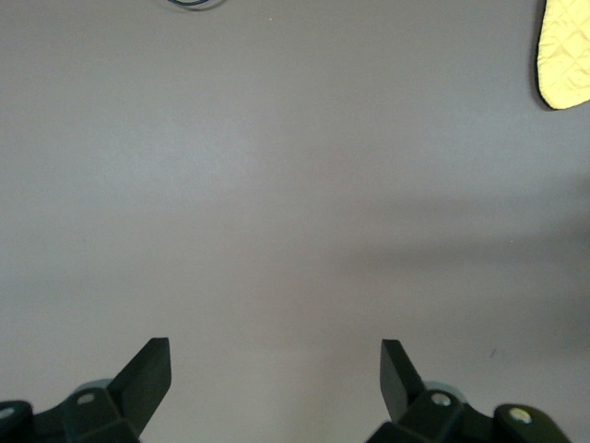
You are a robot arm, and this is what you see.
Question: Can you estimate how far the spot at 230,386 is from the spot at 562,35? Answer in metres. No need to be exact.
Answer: 0.80

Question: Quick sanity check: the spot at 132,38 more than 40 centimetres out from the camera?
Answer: Yes.

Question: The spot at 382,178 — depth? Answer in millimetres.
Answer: 591

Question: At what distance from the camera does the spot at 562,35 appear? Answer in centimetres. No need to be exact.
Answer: 54

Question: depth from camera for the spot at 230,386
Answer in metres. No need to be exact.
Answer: 0.65

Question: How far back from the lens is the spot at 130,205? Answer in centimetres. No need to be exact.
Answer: 61

